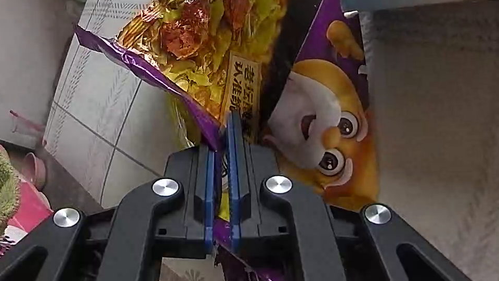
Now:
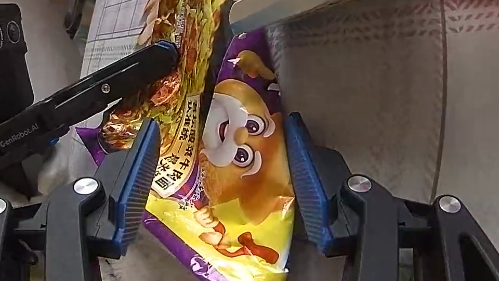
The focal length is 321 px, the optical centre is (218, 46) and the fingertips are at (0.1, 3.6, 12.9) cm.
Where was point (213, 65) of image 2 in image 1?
[288, 31]
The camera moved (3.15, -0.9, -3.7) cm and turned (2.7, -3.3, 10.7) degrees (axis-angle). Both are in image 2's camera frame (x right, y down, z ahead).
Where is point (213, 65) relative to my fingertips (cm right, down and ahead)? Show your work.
In image 1: (288, 31)
Lens distortion: small
Without the rotation = (288, 31) rotated by (-2.7, 3.3, -10.7) degrees = (305, 31)
Shift in x = 305 - 213 = 92 px
Pixels from centre = 305 - 218 = 87 px
Depth = (focal length × move right - pixels from centre × move ahead) / shift = (321 × 3.15 - 87 × (-3.7)) / 92 = (1011.15 - (-321.9)) / 92 = 1333.05 / 92 = 14.5 cm
Right of the camera = (x - centre x) × depth / focal length = (213 - 218) × 14.5 / 321 = -0.2 cm
Down from the camera = (y - centre y) × depth / focal length = (65 - 46) × 14.5 / 321 = 0.9 cm
Offset = (right, down, depth) - fingertips = (-0.2, 0.9, 14.5) - (0.1, 3.6, 12.9) = (-0.3, -2.7, 1.6) cm
Between the fingers? no
